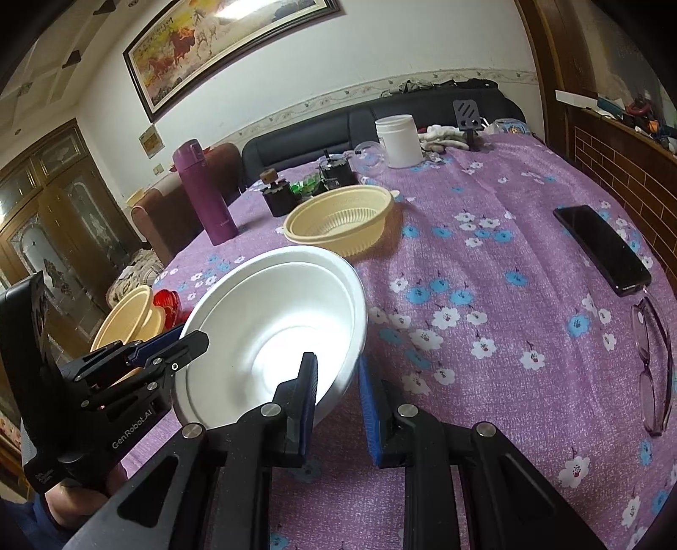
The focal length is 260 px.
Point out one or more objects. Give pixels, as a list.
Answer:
- phone (601, 250)

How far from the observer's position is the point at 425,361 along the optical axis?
0.19 meters

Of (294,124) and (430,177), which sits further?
(294,124)

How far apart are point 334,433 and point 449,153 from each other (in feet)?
1.91

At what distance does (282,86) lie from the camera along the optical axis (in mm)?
1380

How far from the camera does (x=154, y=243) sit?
1.28 meters

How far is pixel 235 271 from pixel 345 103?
68.66 inches

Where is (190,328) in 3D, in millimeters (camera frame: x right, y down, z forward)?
(-116, 30, 186)

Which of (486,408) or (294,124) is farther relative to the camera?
(294,124)

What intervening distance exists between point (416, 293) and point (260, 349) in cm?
15.1

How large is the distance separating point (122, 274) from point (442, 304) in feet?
9.91

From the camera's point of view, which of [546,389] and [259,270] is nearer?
[546,389]

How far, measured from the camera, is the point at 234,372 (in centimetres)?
19.0

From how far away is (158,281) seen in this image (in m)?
0.48

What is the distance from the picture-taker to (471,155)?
1.431 feet

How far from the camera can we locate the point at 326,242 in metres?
0.28

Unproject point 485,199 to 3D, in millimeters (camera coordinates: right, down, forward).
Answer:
(224, -136, 320)

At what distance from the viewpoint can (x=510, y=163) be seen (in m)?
0.37
